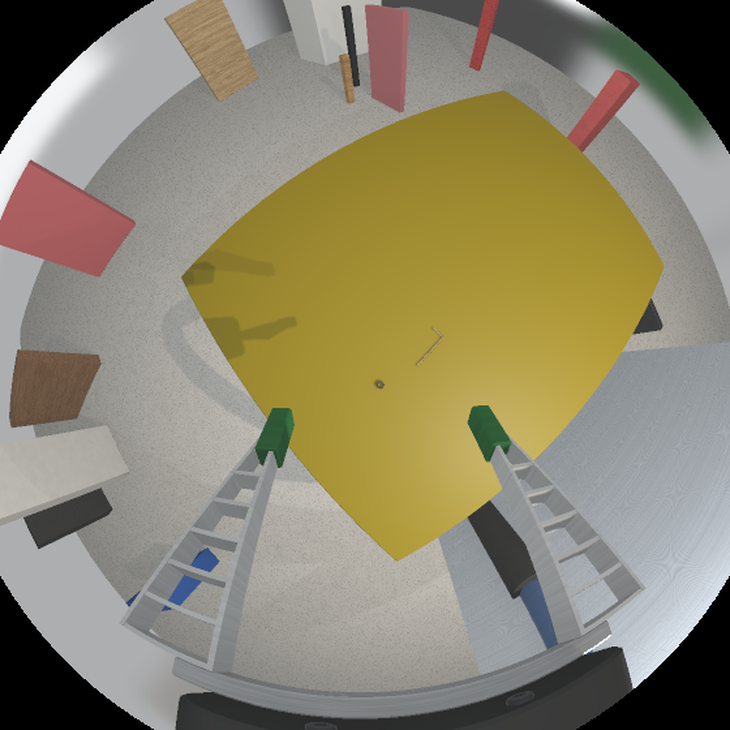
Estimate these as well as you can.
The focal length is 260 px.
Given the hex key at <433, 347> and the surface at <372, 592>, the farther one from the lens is the surface at <372, 592>.
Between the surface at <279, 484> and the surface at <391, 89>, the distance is 2.488 m.
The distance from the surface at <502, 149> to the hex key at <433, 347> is 0.444 m.
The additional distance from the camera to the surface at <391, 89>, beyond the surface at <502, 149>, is 0.676 m.
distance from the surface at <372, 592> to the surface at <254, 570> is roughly 0.743 m
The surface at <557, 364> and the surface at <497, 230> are 0.233 m apart.
